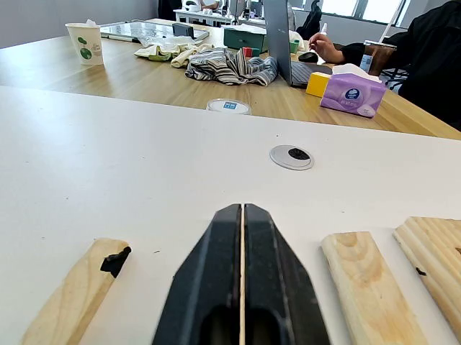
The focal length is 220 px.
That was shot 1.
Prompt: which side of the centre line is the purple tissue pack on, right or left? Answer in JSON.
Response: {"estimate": "right"}

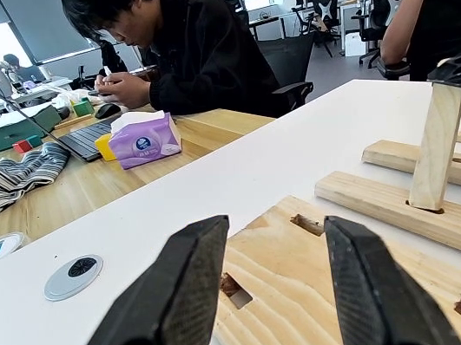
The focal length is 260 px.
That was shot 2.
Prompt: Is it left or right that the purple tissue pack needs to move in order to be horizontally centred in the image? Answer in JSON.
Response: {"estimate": "right"}

